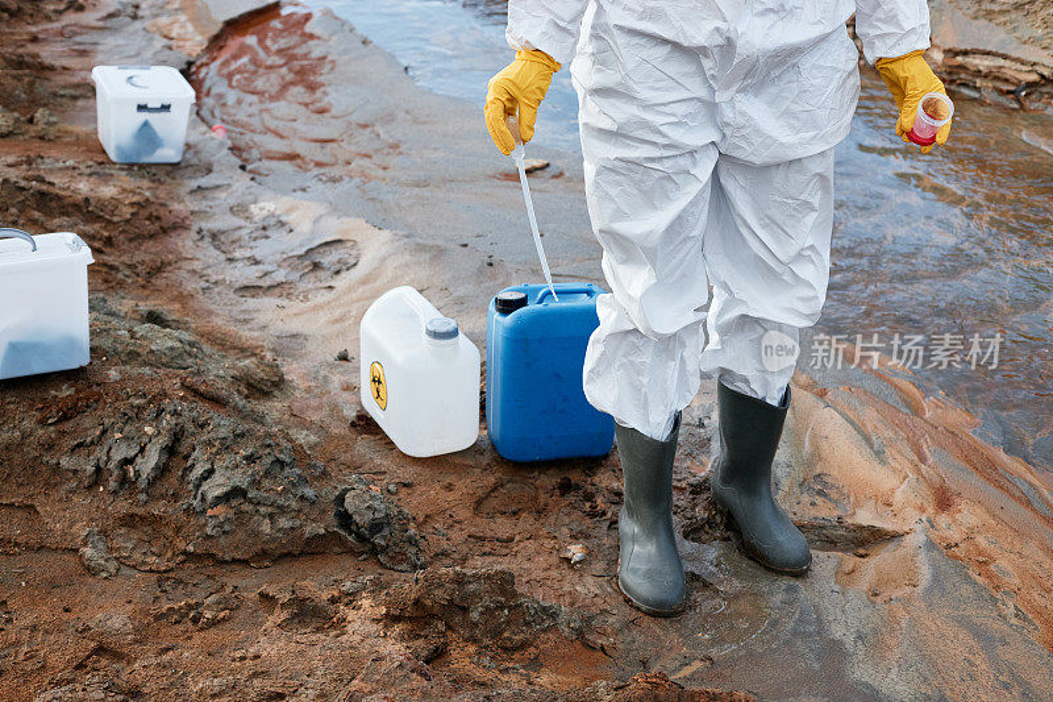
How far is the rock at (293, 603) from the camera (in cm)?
203.3
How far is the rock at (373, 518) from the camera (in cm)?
238.7
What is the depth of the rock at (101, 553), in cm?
214.8
